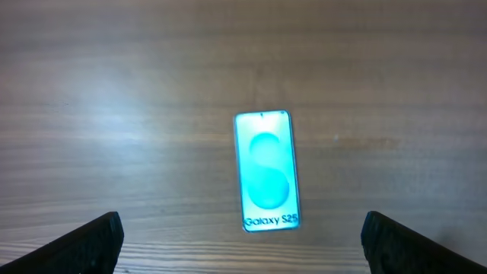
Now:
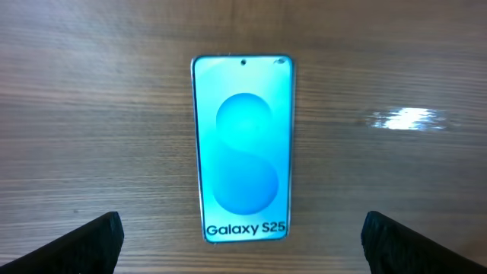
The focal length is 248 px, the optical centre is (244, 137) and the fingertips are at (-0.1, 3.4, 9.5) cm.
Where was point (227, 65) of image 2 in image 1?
[253, 117]
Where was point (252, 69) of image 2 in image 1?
[267, 118]
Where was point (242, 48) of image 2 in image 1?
[260, 108]
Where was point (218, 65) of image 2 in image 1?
[248, 118]
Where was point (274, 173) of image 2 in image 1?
[286, 180]
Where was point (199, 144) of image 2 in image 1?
[239, 163]
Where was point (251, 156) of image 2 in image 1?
[272, 170]
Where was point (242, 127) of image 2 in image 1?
[265, 152]
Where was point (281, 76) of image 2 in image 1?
[283, 121]
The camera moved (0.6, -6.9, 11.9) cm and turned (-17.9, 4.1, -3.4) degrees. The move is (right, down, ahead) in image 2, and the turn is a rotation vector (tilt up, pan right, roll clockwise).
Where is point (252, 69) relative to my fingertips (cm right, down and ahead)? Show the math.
In image 1: (267, 118)
Lens distortion: small
Without the rotation = (267, 118) rotated by (17.9, -4.1, 3.4) degrees = (254, 37)
Disparity in y = 37 - 69 = -32 px
Pixels from centre = 37 - 137 = -100 px
Depth = (focal length * move down - pixels from centre * move ahead) / disparity = (248 * (-6.9) - (-100) * 11.9) / (-32) = (-1711.2 - (-1190)) / (-32) = -521.2 / (-32) = 16.3 cm
Right of the camera = (x - centre x) * depth / focal length = (252 - 244) * 16.3 / 248 = 0.5 cm
Down from the camera = (y - centre y) * depth / focal length = (69 - 137) * 16.3 / 248 = -4.5 cm
From the fingertips = (right, down, depth) - fingertips = (0.5, -4.5, 16.3) - (-0.1, 3.4, 9.5) = (0.6, -7.9, 6.8) cm
Would closing now pinch that exact spot? no
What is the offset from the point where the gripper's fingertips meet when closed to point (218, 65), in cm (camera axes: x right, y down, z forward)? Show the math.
In image 1: (248, 118)
Lens distortion: small
Without the rotation = (248, 118) rotated by (17.9, -4.1, 3.4) degrees = (233, 35)
Disparity in y = 35 - 65 = -30 px
Pixels from centre = 35 - 137 = -102 px
Depth = (focal length * move down - pixels from centre * move ahead) / disparity = (248 * (-6.9) - (-102) * 11.9) / (-30) = (-1711.2 - (-1213.8)) / (-30) = -497.4 / (-30) = 16.6 cm
Right of the camera = (x - centre x) * depth / focal length = (218 - 244) * 16.6 / 248 = -1.7 cm
Down from the camera = (y - centre y) * depth / focal length = (65 - 137) * 16.6 / 248 = -4.8 cm
From the fingertips = (right, down, depth) - fingertips = (-1.7, -4.8, 16.6) - (-0.1, 3.4, 9.5) = (-1.6, -8.2, 7.1) cm
Would closing now pinch that exact spot? no
